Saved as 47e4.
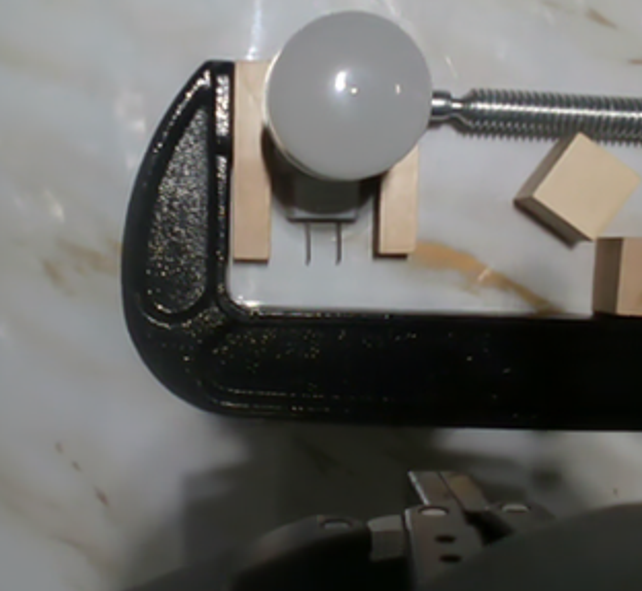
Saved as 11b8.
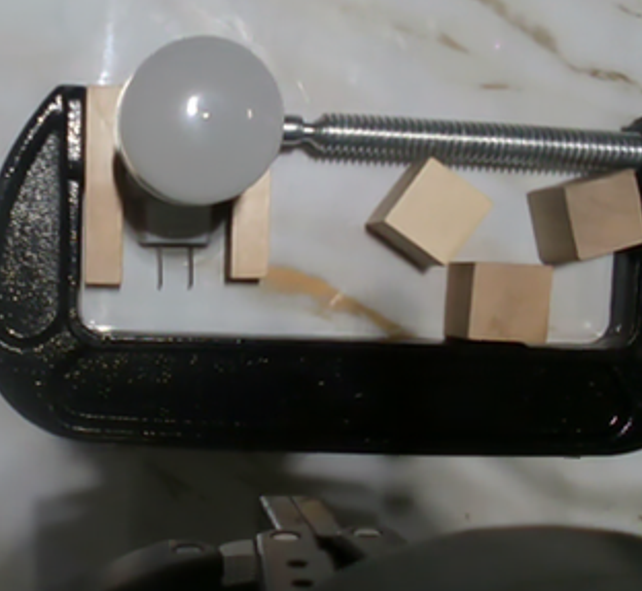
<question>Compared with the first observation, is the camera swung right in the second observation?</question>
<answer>Yes.</answer>
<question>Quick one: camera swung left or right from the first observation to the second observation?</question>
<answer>Right.</answer>
